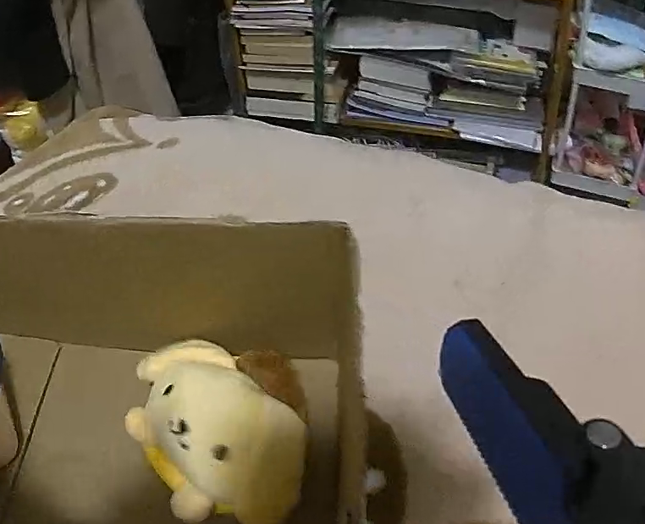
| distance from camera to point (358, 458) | 15.6 cm |
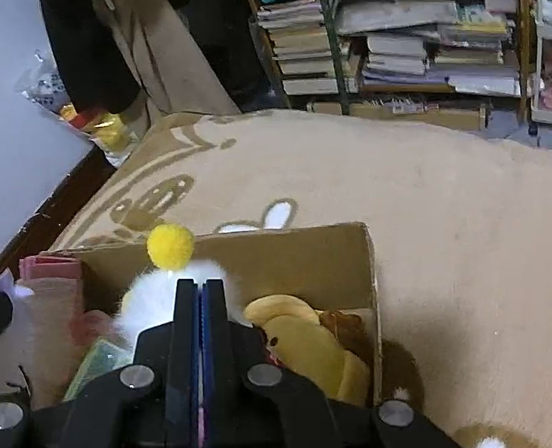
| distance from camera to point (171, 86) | 109.6 cm |
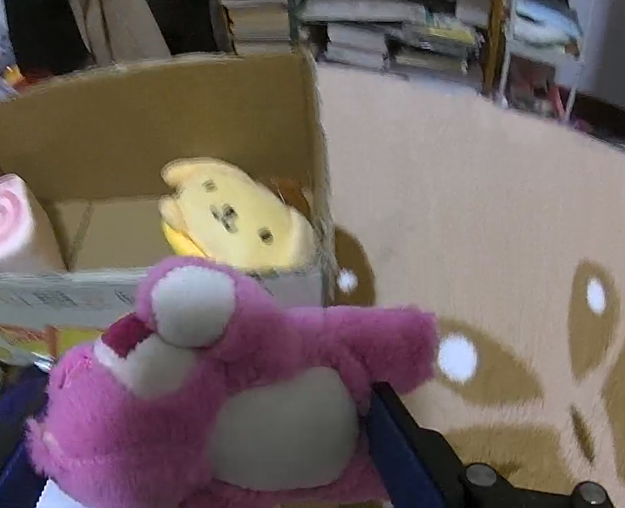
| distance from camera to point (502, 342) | 24.0 cm |
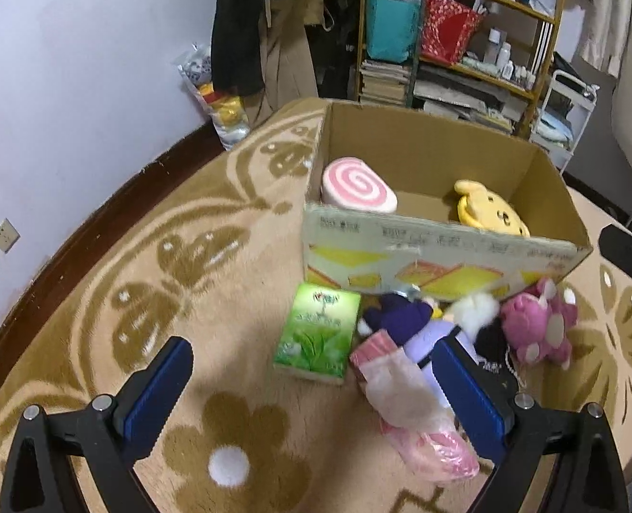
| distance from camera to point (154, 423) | 6.8 cm |
